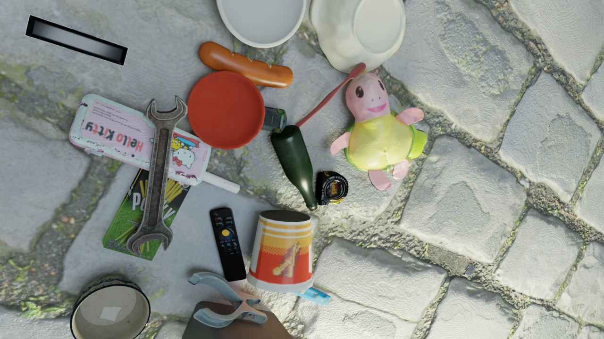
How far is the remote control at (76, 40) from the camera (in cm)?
59.1
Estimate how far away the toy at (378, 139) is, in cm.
83.8
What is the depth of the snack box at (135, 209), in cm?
69.8
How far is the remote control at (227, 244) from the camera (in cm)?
78.9
